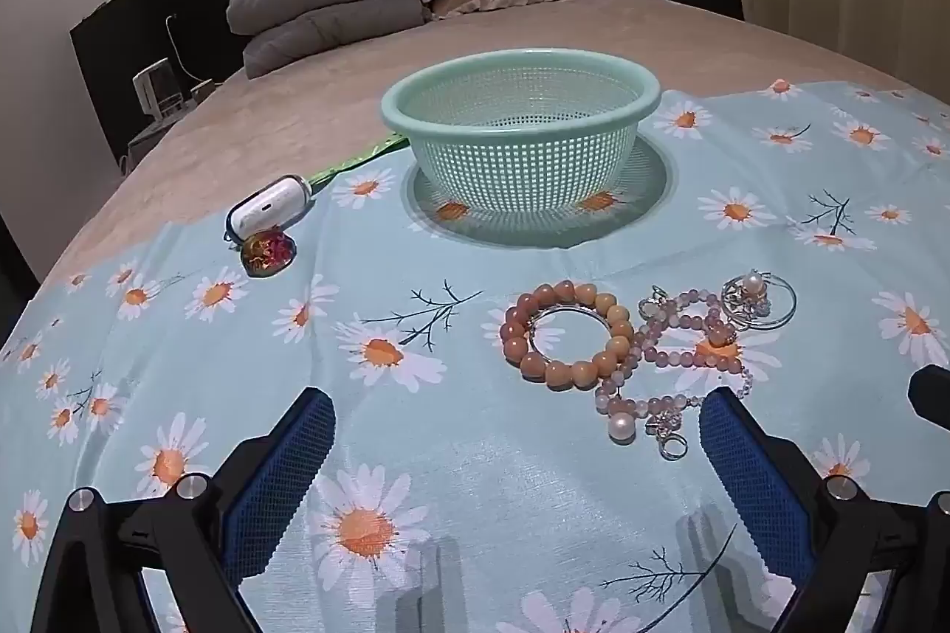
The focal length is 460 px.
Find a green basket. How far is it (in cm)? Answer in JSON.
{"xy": [514, 131], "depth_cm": 24.6}
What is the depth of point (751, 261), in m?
0.256
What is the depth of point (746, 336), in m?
0.212
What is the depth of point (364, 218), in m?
0.341
